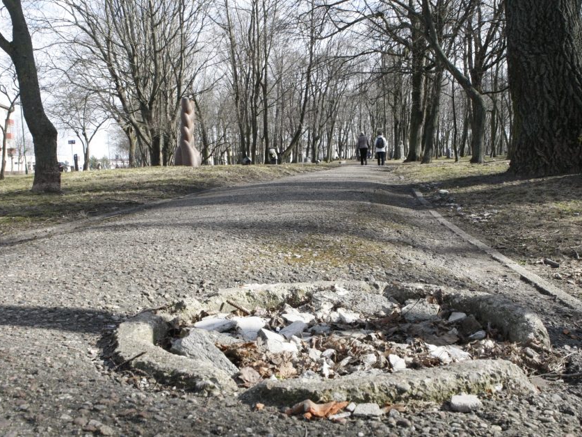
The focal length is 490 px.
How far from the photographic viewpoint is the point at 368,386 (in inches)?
81.5

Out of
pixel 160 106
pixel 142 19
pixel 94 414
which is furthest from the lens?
pixel 160 106

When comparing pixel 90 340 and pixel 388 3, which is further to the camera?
pixel 388 3

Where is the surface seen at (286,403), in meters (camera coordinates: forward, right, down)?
(2.03, -0.02, 0.76)

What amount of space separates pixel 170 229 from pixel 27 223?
255cm

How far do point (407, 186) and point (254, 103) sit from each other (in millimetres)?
17028

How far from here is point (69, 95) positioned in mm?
23409

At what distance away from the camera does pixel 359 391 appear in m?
2.05

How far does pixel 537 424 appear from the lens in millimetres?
1941

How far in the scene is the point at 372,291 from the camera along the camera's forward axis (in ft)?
12.2

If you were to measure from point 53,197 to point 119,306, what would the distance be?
686cm

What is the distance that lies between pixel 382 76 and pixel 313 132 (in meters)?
25.5

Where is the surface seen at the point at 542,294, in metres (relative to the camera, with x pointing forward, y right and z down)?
(4.00, 2.04, 0.62)

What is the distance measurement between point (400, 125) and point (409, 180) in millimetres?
32298

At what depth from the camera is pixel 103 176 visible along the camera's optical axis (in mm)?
14112

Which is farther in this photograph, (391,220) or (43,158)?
(43,158)

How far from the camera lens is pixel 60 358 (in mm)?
2457

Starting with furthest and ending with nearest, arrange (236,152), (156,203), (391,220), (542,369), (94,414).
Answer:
(236,152), (156,203), (391,220), (542,369), (94,414)

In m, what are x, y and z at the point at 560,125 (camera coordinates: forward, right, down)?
(9.21, 5.05, -1.74)

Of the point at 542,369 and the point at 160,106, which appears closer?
the point at 542,369

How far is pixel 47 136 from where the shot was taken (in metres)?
9.99

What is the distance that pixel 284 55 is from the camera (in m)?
31.4

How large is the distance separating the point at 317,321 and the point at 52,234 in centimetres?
448
